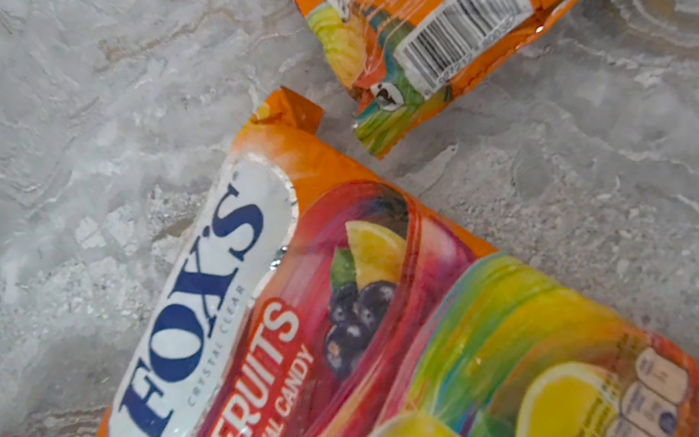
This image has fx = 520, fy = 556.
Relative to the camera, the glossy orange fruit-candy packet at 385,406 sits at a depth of 0.122 m.
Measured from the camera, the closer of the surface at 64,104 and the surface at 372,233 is the surface at 372,233.
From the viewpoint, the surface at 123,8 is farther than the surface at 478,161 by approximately 0.063 m.
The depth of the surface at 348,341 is 0.128 m.
